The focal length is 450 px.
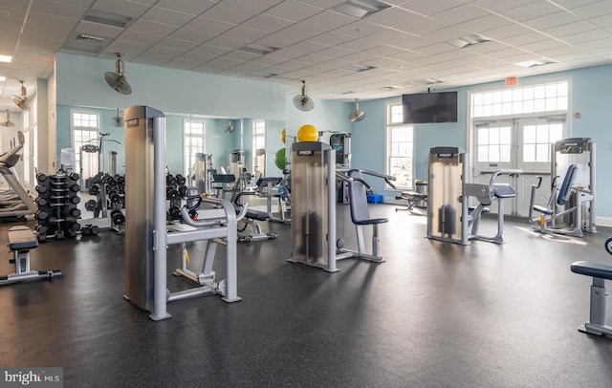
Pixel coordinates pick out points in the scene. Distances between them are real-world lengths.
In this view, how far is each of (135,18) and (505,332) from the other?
17.8ft

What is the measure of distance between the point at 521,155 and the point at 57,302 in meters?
9.12

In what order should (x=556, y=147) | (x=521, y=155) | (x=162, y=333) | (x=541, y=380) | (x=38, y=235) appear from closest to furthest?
(x=541, y=380) → (x=162, y=333) → (x=38, y=235) → (x=556, y=147) → (x=521, y=155)

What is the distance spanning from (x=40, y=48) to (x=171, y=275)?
194 inches

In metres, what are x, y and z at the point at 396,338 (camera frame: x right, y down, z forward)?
(0.59, 0.95, 2.95)

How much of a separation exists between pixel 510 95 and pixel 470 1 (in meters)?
5.44

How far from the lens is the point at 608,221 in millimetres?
8211

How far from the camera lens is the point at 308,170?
5.02 m

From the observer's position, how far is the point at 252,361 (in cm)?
261

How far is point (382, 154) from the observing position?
12.6 metres

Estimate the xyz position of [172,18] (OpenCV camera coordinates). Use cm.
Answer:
(-168, -221, 566)

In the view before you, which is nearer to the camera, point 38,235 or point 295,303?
point 295,303

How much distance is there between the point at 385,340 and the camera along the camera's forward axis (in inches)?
115

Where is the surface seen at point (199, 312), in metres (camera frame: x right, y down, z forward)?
(-0.82, 0.91, 3.45)

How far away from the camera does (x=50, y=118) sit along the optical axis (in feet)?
30.3

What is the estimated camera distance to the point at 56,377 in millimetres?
2400

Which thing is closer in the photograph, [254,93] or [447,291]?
[447,291]

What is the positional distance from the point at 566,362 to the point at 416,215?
713 cm

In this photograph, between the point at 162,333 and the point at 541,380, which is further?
the point at 162,333

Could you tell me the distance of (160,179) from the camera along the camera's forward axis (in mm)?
3240

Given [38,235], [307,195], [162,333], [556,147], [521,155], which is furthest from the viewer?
[521,155]

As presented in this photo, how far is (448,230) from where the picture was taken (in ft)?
21.4

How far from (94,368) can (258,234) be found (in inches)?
170
